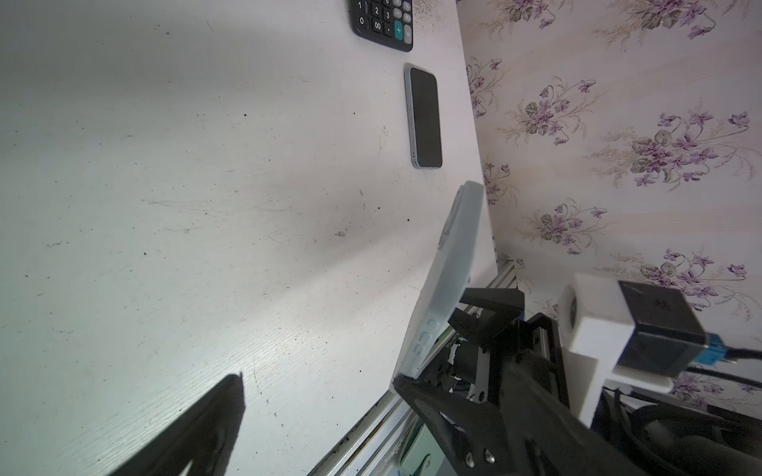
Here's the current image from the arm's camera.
How far must the end effector travel sideways and vertically to aim directly at the pale blue rubbery case at pixel (449, 280)? Answer: Right: 3.4 cm; up: 1.8 cm.
Along the gripper's pointing direction, would the pale blue rubbery case at pixel (449, 280) lie beyond a 2 cm advance? Answer: Yes.
